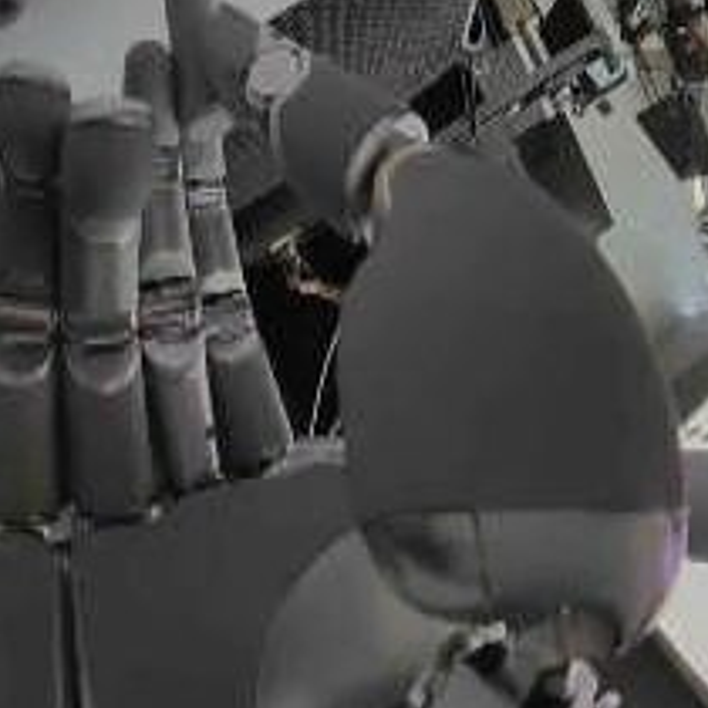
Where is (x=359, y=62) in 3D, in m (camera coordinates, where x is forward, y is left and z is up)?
(0.331, -0.007, 0.187)

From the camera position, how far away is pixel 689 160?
2245 millimetres

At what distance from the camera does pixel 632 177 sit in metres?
2.76

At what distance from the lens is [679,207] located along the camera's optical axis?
274.4 cm

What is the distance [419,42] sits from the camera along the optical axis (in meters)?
0.37

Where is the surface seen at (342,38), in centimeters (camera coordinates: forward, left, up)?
(27.7, 0.5, 17.2)

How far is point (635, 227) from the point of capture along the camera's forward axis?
288.0cm

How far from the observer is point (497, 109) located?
1.05 metres

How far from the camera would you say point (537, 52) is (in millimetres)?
1276

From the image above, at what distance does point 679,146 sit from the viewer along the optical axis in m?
2.28

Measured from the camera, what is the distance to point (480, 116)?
1043 millimetres

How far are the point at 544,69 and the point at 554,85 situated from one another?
15.1cm

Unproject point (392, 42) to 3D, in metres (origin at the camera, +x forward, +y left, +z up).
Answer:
(0.334, -0.037, 0.204)
